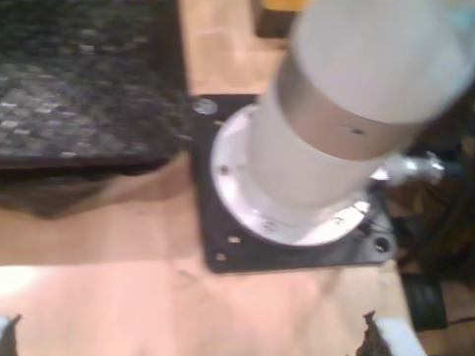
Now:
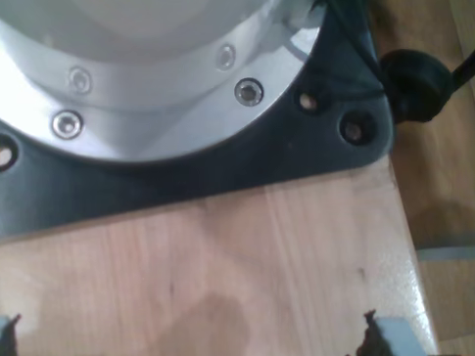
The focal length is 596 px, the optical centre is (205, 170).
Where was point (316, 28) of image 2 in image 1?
[369, 203]
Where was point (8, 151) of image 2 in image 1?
[237, 237]
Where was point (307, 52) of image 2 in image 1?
[365, 211]
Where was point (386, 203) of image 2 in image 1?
[393, 279]
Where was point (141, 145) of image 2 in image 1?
[296, 239]
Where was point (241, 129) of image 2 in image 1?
[336, 238]
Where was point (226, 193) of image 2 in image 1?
[326, 266]
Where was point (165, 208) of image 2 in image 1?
[300, 269]
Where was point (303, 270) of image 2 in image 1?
[358, 303]
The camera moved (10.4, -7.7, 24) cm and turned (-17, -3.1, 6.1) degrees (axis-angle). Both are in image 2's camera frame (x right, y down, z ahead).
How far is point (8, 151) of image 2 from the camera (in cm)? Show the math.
In image 1: (237, 237)
Lens distortion: small
With the camera's turn undone = (237, 237) rotated by (17, 3.1, -6.1) degrees = (268, 53)
Disparity in x = 268 - 8 = 260 px
Pixels from centre = 268 - 205 = 63 px
Depth = (focal length * move right - pixels from centre * move ahead) / disparity = (596 * 10.4 - 63 * 24) / 260 = (6198.4 - 1512) / 260 = 4686.4 / 260 = 18.0 cm
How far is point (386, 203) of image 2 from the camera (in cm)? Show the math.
In image 1: (393, 279)
Lens distortion: small
With the camera's turn undone = (393, 279) rotated by (17, 3.1, -6.1) degrees = (429, 79)
Disparity in y = 79 - 203 = -124 px
Pixels from centre = 79 - 170 = -91 px
Depth = (focal length * move down - pixels from centre * move ahead) / disparity = (596 * (-7.7) - (-91) * 24) / (-124) = (-4589.2 - (-2184)) / (-124) = -2405.2 / (-124) = 19.4 cm
